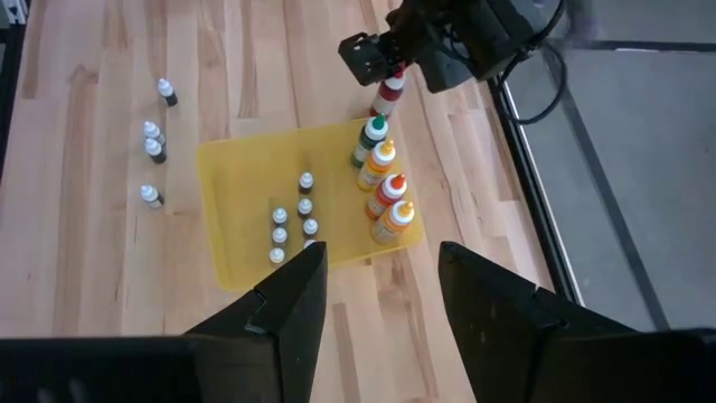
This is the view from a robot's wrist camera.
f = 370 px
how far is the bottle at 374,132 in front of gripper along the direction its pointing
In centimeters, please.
36.9 cm
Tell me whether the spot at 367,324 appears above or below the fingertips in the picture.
below
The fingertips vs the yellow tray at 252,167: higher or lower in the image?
lower
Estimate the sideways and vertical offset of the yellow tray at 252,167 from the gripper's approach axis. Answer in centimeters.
left 15.8 cm, down 8.4 cm
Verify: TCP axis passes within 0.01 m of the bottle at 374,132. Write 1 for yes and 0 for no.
0
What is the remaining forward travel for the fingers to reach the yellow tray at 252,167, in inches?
16.0 in
